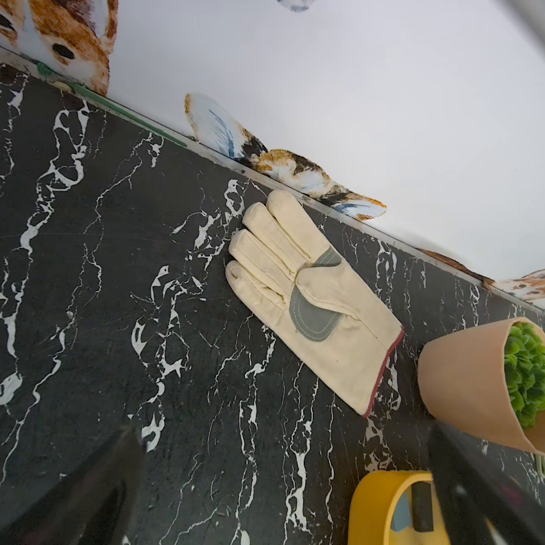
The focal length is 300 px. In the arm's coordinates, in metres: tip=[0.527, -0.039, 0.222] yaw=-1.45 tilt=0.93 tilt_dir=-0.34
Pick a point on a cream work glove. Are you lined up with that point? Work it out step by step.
Cream work glove: at (290, 277)
Going straight down, the gripper lands at: (168, 402)
Offset right in the image ~ 0.115 m
Offset up in the image ~ 0.119 m
Image right, in the arm's axes = (cos(yaw), sin(yaw)) = (cos(-1.45), sin(-1.45)) = (0.121, -0.993)
Image up, in the arm's axes = (-sin(yaw), cos(yaw)) = (0.993, 0.121)
Move = offset right * image right + offset up * image up = 0.115 * (0.121, -0.993) + 0.119 * (0.993, 0.121) = (0.132, -0.100) m
Target = tip + move = (0.527, -0.039) + (0.132, -0.100) = (0.659, -0.139) m
Length of the move = sqrt(0.132**2 + (-0.100)**2) = 0.166 m
Lined up (within 0.02 m)? 0.166 >= 0.02, so no
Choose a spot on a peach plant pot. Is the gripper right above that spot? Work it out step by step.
Peach plant pot: at (460, 373)
Going straight down, the gripper lands at: (168, 402)
Offset right in the image ~ 0.306 m
Offset up in the image ~ 0.021 m
Image right, in the arm's axes = (cos(yaw), sin(yaw)) = (cos(-1.45), sin(-1.45)) = (0.121, -0.993)
Image up, in the arm's axes = (-sin(yaw), cos(yaw)) = (0.993, 0.121)
Move = offset right * image right + offset up * image up = 0.306 * (0.121, -0.993) + 0.021 * (0.993, 0.121) = (0.058, -0.301) m
Target = tip + move = (0.527, -0.039) + (0.058, -0.301) = (0.585, -0.340) m
Length of the move = sqrt(0.058**2 + (-0.301)**2) = 0.307 m
Lined up (within 0.02 m)? 0.307 >= 0.02, so no
